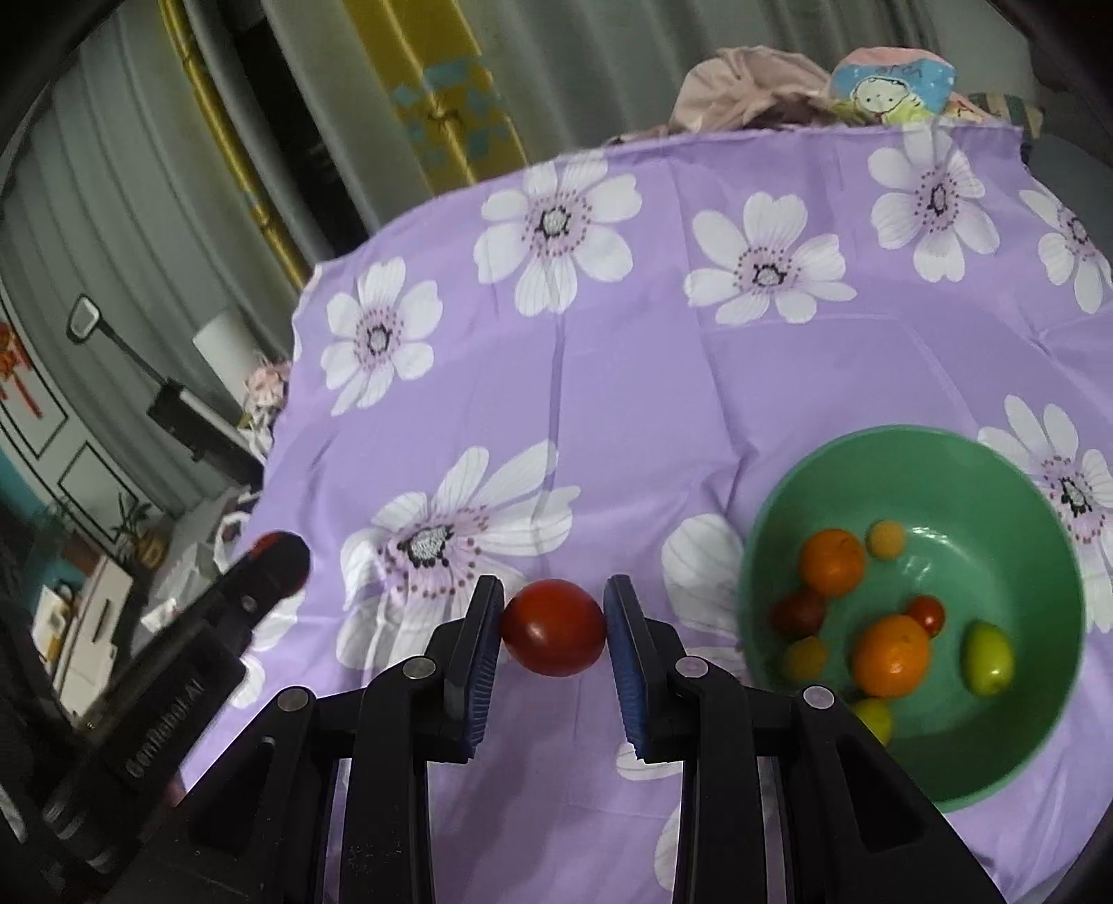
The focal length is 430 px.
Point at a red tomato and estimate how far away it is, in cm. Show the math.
Pixel: (554, 630)
Edge pixels: (520, 664), (590, 594)
Apparent size = sqrt((590 - 520)**2 + (664 - 594)**2) = 99 px
True size ~ 2.7 cm
Distance from the camera = focal length * true size / apparent size = 430 * 2.7 / 99 = 11.7 cm
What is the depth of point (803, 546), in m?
0.216
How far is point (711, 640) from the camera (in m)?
0.204
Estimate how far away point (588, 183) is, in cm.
48.5
